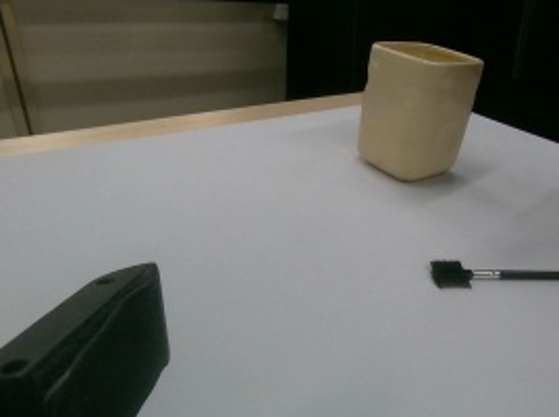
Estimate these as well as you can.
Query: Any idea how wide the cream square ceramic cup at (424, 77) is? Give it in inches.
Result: ~3.9 inches
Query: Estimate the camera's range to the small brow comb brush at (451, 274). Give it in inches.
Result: ~11.9 inches
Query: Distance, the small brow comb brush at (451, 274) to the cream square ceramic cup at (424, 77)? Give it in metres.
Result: ~0.171 metres
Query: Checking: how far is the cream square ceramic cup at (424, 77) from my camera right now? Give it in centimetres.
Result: ~36.9 centimetres
